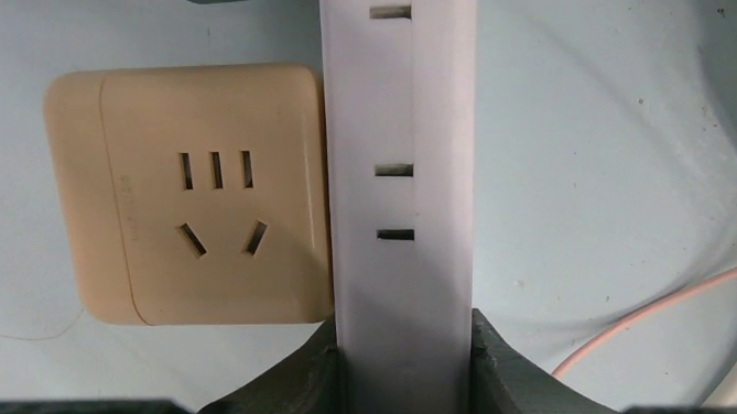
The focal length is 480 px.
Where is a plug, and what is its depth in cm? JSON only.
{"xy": [187, 151], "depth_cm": 9.1}
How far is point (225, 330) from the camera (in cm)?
20.5
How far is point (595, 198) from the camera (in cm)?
16.5
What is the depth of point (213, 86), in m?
0.09
